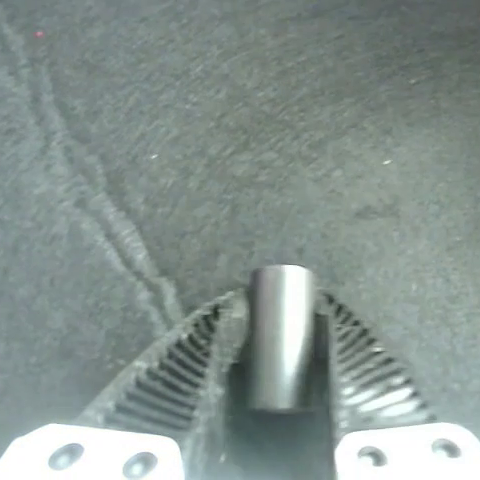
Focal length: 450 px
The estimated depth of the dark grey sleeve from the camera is 10.5 cm.
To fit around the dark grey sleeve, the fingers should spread 1.5 cm.
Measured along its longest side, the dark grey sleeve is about 3.3 cm.
